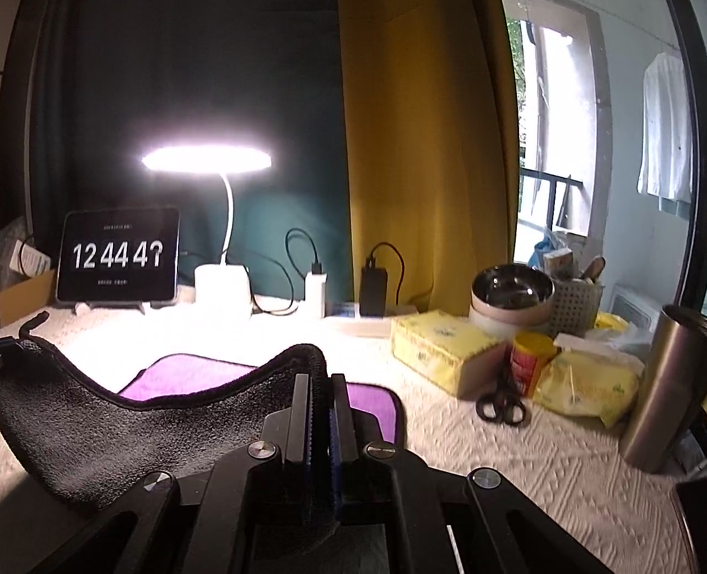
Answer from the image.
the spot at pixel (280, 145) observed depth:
49 centimeters
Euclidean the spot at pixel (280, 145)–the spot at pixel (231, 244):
19 centimeters
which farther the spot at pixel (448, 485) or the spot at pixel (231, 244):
the spot at pixel (231, 244)
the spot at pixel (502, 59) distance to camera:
38 centimeters
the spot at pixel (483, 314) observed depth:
41 centimeters
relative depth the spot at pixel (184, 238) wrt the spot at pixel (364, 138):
8 centimeters
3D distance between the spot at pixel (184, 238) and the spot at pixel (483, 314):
51 centimeters
